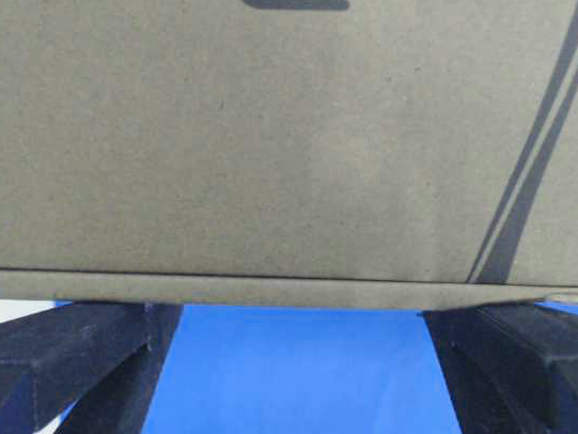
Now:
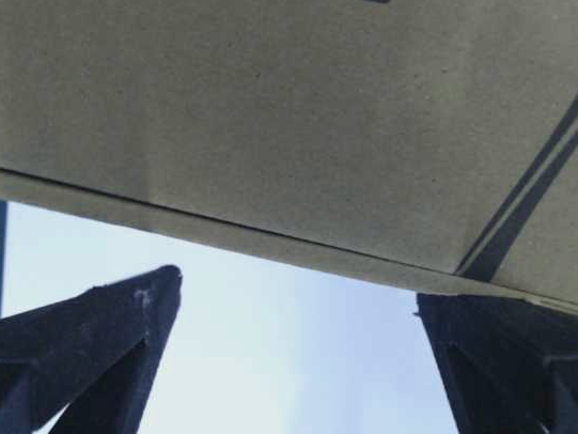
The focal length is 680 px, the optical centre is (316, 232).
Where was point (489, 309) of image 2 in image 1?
on the gripper
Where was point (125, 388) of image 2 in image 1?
on the gripper
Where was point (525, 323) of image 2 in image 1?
on the gripper
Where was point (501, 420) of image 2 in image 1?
on the gripper
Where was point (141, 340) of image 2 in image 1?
on the gripper
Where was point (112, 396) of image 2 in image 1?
on the gripper
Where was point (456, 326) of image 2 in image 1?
on the gripper
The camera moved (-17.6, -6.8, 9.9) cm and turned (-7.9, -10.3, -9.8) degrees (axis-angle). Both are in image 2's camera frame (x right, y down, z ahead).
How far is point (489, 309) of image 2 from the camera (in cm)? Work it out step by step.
Same point in image 1: it moves with the camera, so can't triangulate
Estimated depth ~ 11.9 cm
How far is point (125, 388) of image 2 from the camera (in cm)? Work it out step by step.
Same point in image 1: it moves with the camera, so can't triangulate
Estimated depth ~ 13.6 cm
